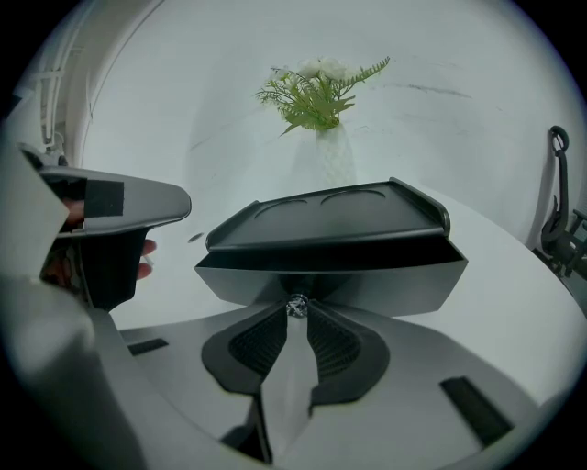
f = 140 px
The depth of the black flat-topped plastic box located at [329, 216] is fourteen centimetres.
Point [372, 154] has a depth from the camera of thirty-two centimetres.
The range from the camera to point [280, 214] is seventeen centimetres.
Comparing point [375, 218] with point [177, 159], the object at greater depth is point [177, 159].
Point [359, 238] sits nine centimetres from the camera.
